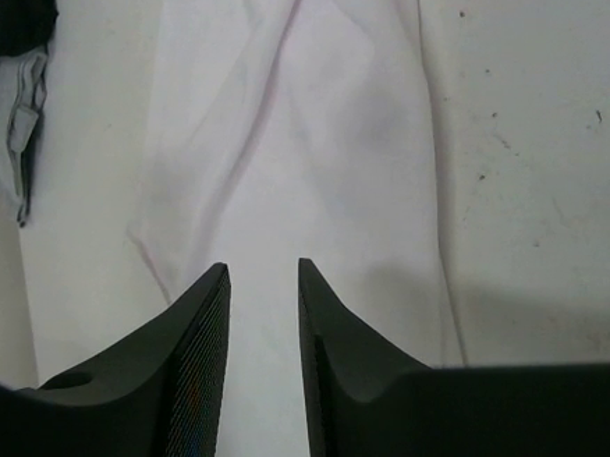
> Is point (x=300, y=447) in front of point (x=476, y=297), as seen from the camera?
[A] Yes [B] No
[B] No
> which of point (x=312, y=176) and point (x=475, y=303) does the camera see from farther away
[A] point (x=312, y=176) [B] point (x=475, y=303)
[A] point (x=312, y=176)
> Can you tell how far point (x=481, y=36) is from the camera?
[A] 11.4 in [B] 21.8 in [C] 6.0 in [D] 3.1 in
[C] 6.0 in
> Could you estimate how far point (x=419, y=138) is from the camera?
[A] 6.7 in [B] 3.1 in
[A] 6.7 in
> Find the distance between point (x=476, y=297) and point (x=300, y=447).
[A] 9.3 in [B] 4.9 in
[B] 4.9 in
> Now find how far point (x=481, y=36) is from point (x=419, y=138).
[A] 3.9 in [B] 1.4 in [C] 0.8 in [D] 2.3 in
[B] 1.4 in
